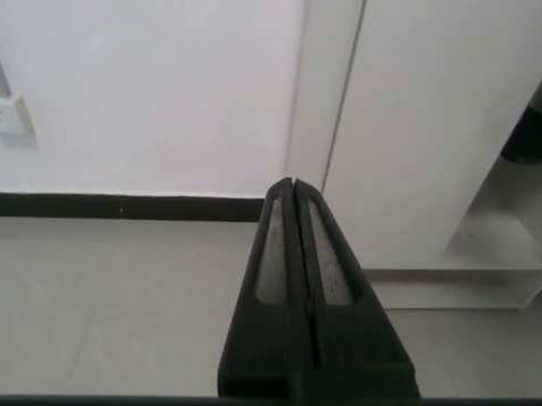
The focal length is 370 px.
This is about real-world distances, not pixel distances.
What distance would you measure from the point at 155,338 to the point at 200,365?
0.075 m

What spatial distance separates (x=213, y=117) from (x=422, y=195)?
1.026 feet

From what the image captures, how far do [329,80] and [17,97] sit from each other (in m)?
0.439

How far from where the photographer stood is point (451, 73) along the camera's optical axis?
0.338 m

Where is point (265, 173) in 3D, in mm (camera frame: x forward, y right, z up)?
(612, -9, 50)

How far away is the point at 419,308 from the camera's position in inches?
22.91

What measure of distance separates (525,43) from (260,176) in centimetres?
39.2

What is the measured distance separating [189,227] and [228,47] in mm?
302

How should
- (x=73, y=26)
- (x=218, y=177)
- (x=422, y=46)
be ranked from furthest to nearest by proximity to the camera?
(x=218, y=177), (x=73, y=26), (x=422, y=46)

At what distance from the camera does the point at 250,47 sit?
49.6 centimetres

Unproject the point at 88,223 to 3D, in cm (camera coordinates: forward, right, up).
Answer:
(61.9, -31.5, -3.6)

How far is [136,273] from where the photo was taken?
0.565 metres

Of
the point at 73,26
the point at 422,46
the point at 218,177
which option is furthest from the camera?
the point at 218,177

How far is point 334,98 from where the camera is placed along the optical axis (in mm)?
346

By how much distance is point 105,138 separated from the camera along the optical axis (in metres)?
0.549

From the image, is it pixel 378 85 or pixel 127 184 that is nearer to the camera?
pixel 378 85

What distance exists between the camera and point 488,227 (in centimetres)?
55.3

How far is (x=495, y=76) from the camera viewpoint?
1.125 ft

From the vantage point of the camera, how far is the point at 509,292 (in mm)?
608

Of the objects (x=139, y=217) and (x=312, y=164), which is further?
(x=139, y=217)

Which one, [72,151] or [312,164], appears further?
[72,151]

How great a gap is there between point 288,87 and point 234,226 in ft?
0.837

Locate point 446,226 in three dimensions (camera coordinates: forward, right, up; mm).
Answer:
(465, 222, -29)
